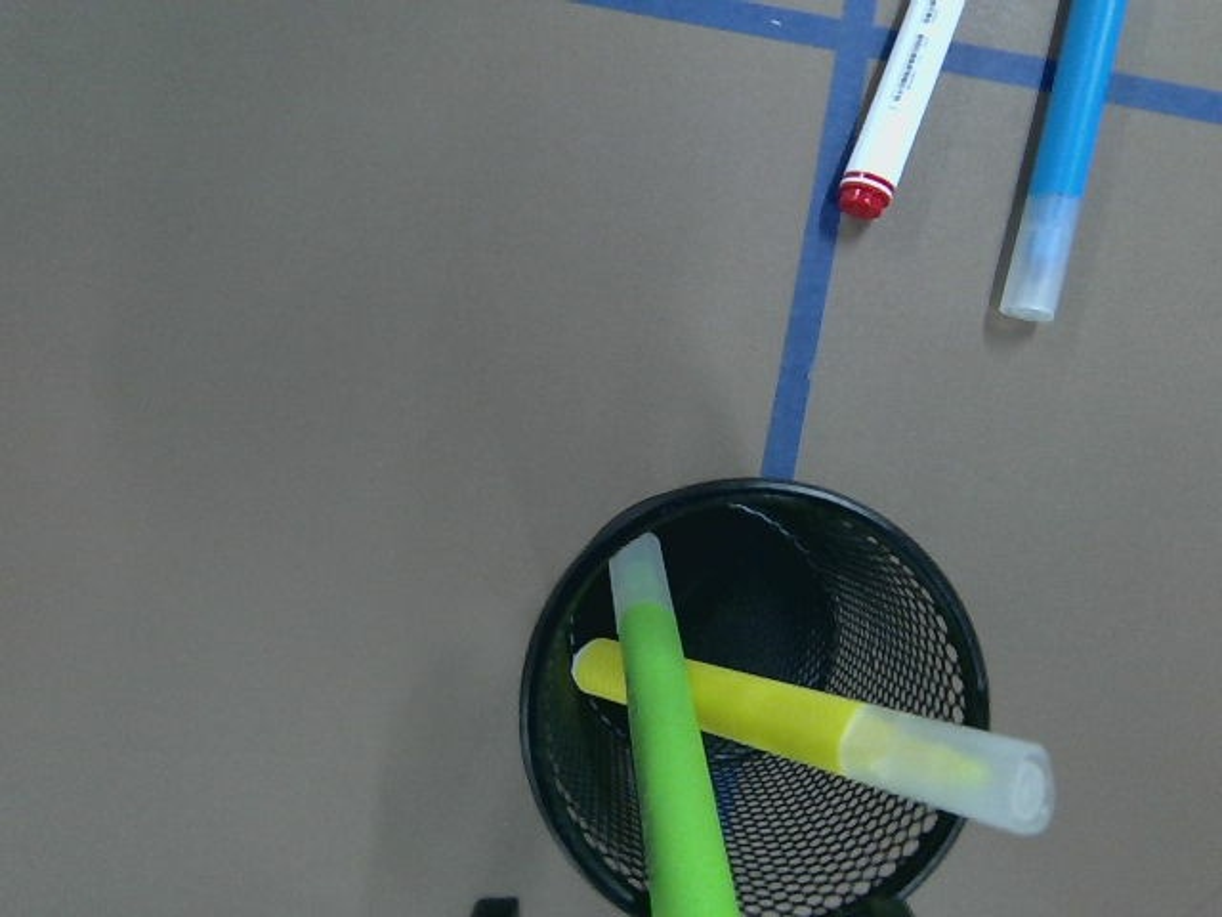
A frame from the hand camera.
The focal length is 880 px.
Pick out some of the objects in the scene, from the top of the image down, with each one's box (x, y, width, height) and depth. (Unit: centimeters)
blue marker: [1001, 0, 126, 323], 26.0 cm
white red marker: [838, 0, 126, 220], 25.6 cm
black mesh cup: [521, 480, 466, 437], 26.0 cm
green marker: [609, 535, 130, 382], 13.9 cm
yellow marker: [573, 640, 481, 195], 15.3 cm

